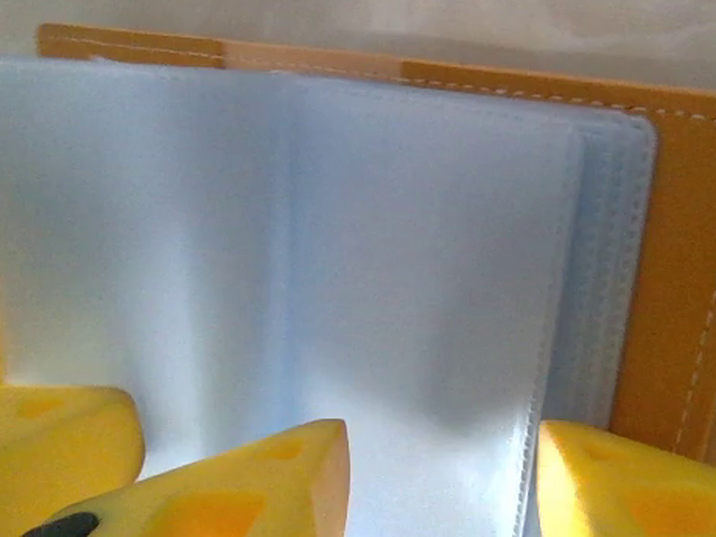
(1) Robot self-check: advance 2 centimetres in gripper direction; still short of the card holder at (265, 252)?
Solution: yes
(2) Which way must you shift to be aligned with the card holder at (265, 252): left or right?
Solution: left
